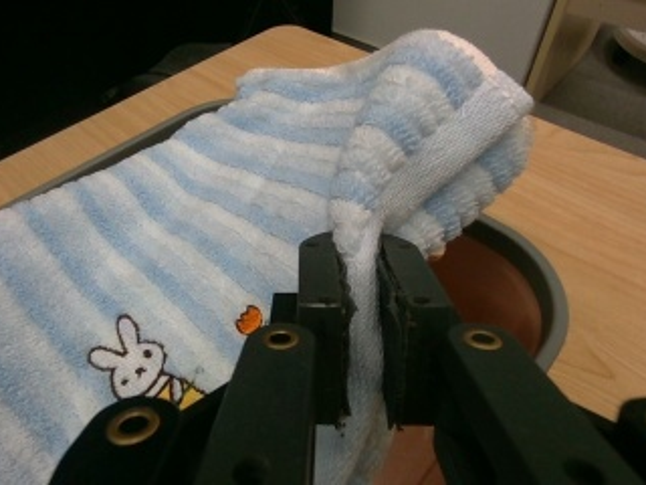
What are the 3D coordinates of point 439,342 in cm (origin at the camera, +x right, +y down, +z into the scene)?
(2.0, 1.7, 7.5)

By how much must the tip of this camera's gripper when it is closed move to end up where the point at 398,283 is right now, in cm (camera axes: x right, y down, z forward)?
(0.7, -0.1, -2.9)

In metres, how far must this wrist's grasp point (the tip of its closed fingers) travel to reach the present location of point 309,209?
0.030

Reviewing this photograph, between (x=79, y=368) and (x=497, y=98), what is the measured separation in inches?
5.05

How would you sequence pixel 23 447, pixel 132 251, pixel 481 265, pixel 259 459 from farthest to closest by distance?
pixel 481 265 → pixel 132 251 → pixel 23 447 → pixel 259 459

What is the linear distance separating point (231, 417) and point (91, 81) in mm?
1466

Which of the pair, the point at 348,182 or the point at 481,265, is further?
the point at 481,265

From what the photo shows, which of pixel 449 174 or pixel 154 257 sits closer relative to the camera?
pixel 449 174

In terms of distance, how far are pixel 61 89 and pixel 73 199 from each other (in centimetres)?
130.0

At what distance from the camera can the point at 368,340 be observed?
9.0cm

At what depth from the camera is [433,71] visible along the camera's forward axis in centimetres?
10.8

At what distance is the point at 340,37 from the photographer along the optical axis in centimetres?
147.2

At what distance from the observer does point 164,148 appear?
7.32 inches

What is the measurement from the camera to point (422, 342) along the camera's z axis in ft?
0.251

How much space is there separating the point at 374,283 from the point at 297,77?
0.385 ft

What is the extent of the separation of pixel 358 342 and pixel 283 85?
12.9 cm

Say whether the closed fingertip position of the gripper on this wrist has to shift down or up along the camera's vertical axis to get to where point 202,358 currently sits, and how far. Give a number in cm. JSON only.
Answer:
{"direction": "down", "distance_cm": 2.1}

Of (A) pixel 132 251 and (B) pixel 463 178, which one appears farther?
(A) pixel 132 251

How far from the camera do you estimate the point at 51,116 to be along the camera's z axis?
1.229m

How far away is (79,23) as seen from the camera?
1.143 meters

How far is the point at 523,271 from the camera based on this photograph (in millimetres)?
158

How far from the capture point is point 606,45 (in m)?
1.605

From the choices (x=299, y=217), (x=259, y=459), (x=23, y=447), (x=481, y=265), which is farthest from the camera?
(x=481, y=265)

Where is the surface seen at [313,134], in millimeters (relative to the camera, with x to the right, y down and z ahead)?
(-3, -40, 162)

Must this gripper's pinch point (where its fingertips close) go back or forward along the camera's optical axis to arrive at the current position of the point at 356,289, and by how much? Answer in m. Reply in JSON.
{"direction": "back", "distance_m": 0.019}

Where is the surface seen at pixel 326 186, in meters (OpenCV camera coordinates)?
(0.001, -0.017, 0.135)
